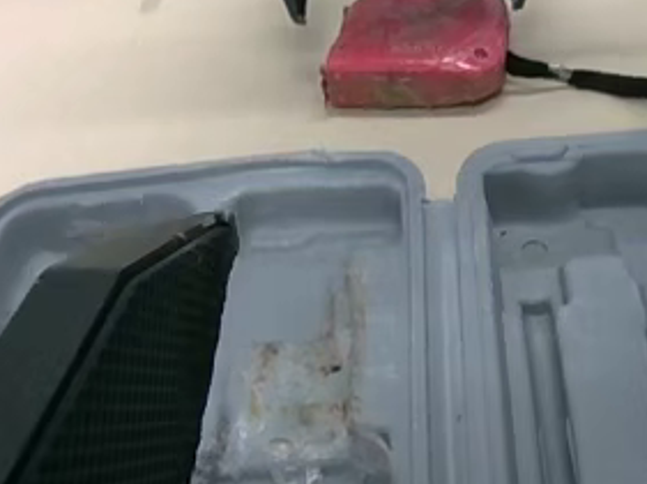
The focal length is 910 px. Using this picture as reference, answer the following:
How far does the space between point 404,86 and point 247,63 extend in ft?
0.23

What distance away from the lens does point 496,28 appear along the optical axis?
0.29 m

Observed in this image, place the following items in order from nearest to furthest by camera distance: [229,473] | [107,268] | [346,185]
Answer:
1. [107,268]
2. [229,473]
3. [346,185]

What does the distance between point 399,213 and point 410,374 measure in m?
0.05

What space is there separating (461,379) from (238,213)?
0.08 m

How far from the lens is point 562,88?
28.4cm

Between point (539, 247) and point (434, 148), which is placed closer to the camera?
point (539, 247)

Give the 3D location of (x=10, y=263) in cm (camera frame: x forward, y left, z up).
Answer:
(25.5, 8.2, -0.5)

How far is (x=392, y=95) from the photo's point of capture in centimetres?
29.1

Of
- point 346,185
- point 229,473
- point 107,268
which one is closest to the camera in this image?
point 107,268

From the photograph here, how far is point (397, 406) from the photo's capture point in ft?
0.66

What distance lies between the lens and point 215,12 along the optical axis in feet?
1.17

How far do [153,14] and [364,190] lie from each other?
16.3cm

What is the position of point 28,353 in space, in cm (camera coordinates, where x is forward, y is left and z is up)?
(7.0, 2.1, -0.8)

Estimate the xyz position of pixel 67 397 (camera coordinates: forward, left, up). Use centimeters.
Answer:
(6.7, 1.7, -1.1)

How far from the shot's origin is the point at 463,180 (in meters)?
0.23

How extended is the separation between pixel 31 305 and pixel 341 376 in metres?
0.14

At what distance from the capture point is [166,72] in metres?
0.33

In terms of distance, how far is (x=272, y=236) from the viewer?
0.827 ft

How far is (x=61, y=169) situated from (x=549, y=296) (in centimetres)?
17.1

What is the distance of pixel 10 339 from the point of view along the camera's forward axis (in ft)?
0.23

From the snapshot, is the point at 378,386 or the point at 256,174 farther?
the point at 256,174

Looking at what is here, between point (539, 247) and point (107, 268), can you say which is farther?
point (539, 247)
